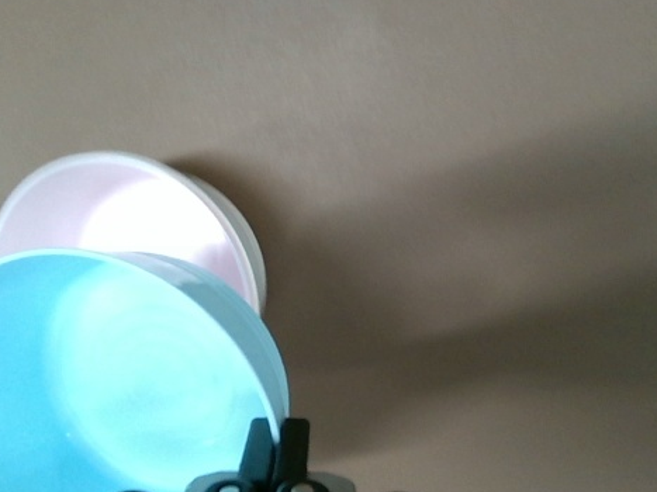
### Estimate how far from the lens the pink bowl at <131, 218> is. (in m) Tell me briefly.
The pink bowl at <131, 218> lies at roughly 0.251 metres from the camera.

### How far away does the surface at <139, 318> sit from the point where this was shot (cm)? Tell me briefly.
Along the camera's viewing axis, the surface at <139, 318> is 18.6 centimetres out.

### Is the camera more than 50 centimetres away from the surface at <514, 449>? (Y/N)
N.

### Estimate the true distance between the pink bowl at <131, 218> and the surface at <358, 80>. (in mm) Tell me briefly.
distance from the pink bowl at <131, 218> to the surface at <358, 80> is roughly 120 millimetres

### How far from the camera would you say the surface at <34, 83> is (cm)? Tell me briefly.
The surface at <34, 83> appears at a camera distance of 26.3 centimetres.

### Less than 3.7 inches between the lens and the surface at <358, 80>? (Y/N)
N.

